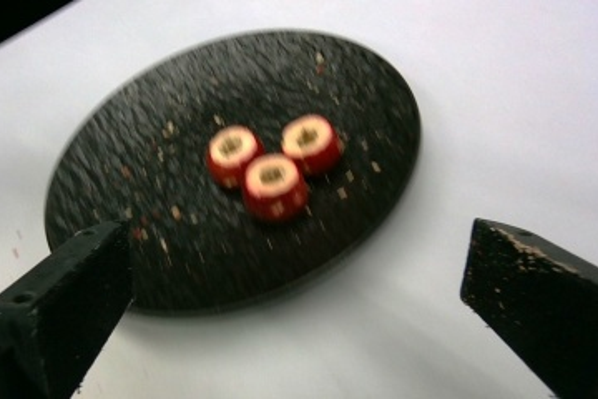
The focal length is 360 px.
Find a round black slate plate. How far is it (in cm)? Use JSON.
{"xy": [215, 260], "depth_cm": 16.4}
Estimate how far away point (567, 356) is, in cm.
6.5
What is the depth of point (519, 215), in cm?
15.8
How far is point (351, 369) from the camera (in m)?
0.14
